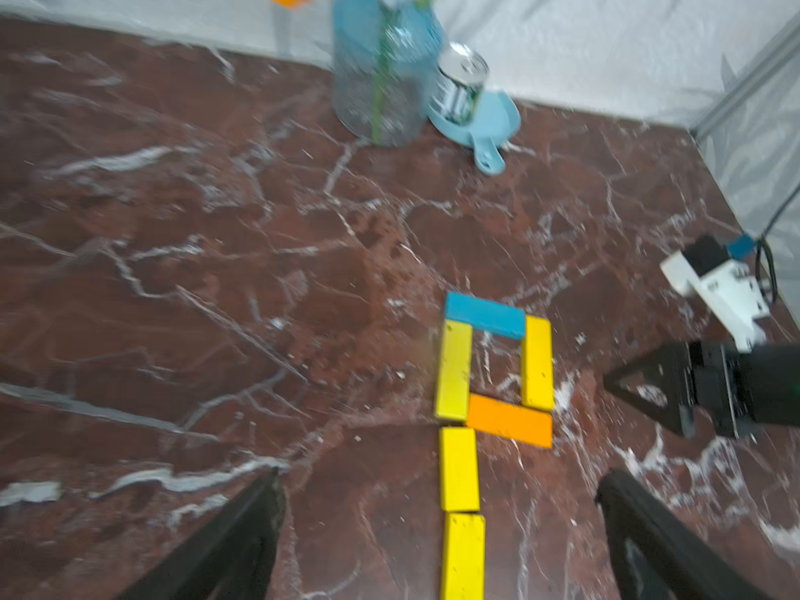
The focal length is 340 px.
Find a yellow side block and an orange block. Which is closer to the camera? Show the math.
Yellow side block: pixel (536, 346), depth ~ 36.6 cm
Orange block: pixel (496, 418), depth ~ 32.2 cm
Compare the depths: 32.2 < 36.6
Answer: orange block
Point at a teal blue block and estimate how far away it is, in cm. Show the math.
Pixel: (492, 317)
Endpoints: (446, 304), (524, 326)
Apparent size = sqrt((524 - 446)**2 + (326 - 304)**2) = 81 px
Real size ~ 9.1 cm
Depth = focal length * real size / apparent size = 340 * 9.1 / 81 = 38.2 cm
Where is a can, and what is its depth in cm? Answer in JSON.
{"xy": [462, 66], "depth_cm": 45.1}
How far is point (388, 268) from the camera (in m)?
0.373
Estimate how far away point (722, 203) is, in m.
0.610
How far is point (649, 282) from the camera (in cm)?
47.6
